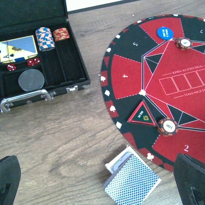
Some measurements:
Width of the blue disc near (x=164, y=33) greater than 3 inches? (Y/N) Answer: N
How far off is the black disc near (x=31, y=79) from the card pack near (x=17, y=46), in inches? Roughly is fine. Tell me briefly. Answer: 4 inches
What depth does the camera see the triangular marker near (x=143, y=114) at, in inches? Roughly is fine. Tell me briefly. Answer: 15 inches or so.
